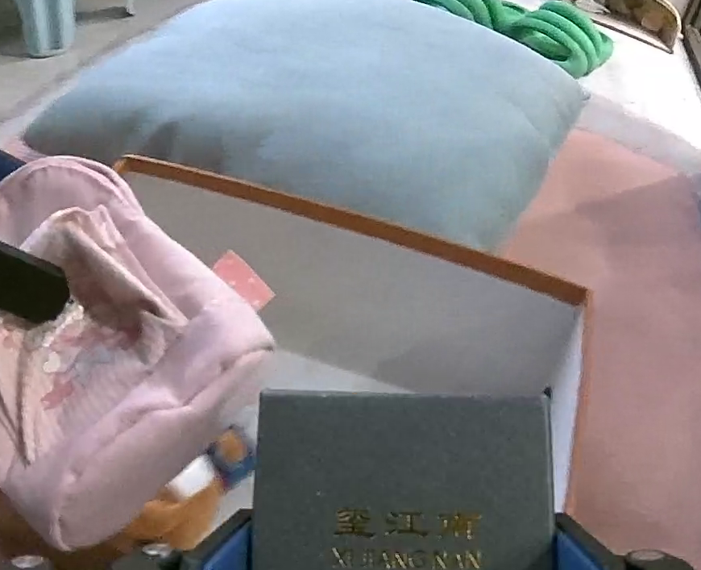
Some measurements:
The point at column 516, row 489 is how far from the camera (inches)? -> 4 in
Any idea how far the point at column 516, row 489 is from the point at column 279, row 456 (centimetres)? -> 5 cm
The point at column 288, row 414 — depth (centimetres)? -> 11 cm
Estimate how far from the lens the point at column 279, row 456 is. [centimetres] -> 11 cm
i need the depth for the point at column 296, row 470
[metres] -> 0.11 m
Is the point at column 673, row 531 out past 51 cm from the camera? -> no
